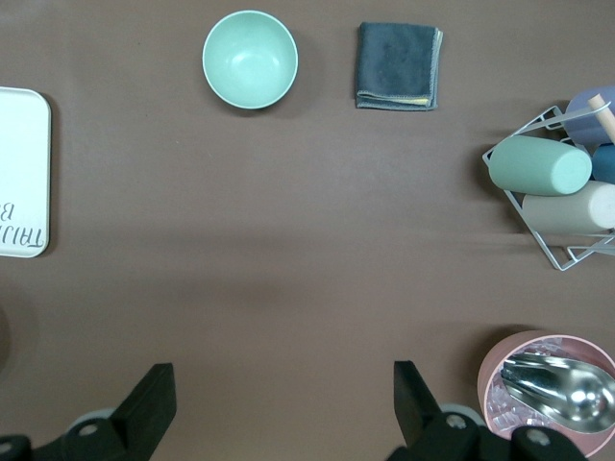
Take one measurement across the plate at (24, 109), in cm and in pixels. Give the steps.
True size ≈ 26.7 cm
Edge pixels: (25, 89), (25, 256)
Size in the image = 256 - 89 = 167 px
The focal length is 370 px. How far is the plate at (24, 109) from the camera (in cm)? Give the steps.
Distance = focal length · true size / size in the image = 370 · 26.7 / 167 = 59.2 cm
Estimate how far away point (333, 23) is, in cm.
56.8
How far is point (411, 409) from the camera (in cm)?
12.3
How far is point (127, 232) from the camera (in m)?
0.60
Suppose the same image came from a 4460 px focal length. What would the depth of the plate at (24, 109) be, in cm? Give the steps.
Distance = focal length · true size / size in the image = 4460 · 26.7 / 167 = 713.1 cm
